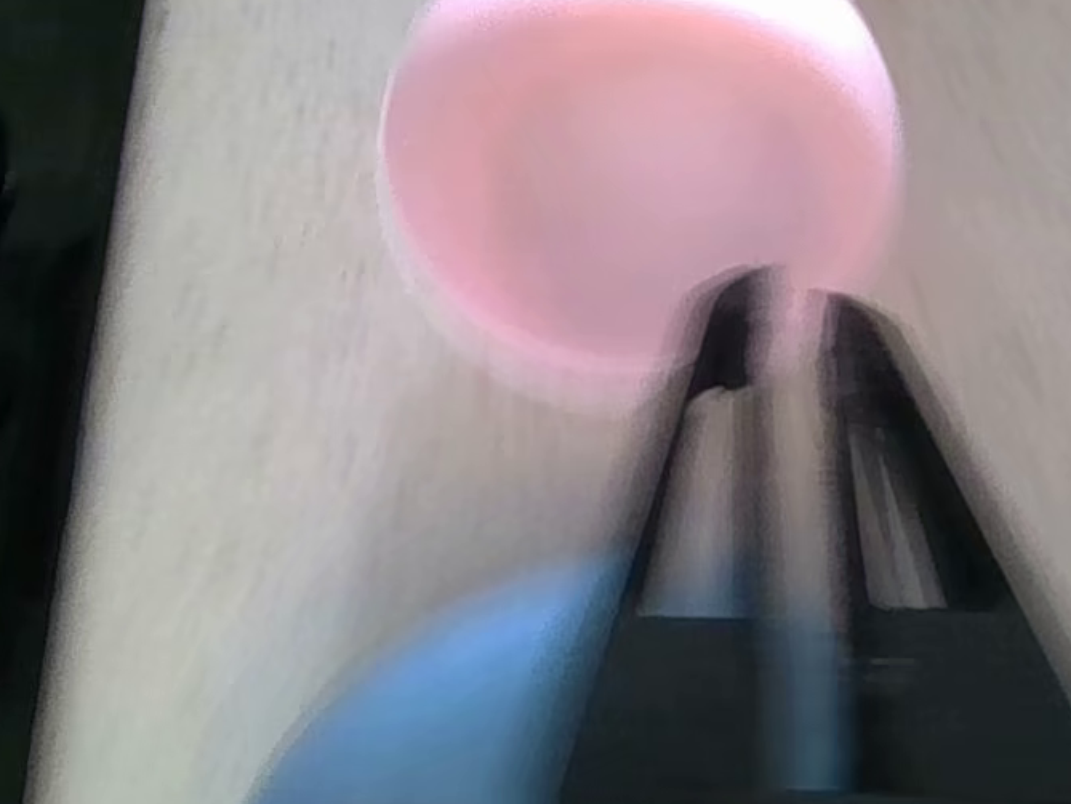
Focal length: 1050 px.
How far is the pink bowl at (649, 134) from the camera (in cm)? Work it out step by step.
Physical span ≈ 13.0 cm
Edges: (385, 196), (888, 79)
Apparent span = sqrt((888 - 385)^2 + (196 - 79)^2) = 516 px
Distance from the camera = focal length * physical span / apparent span = 1050 * 13.0 / 516 = 26.5 cm
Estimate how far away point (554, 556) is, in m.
0.25
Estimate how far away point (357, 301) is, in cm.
27.3
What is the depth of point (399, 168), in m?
0.26
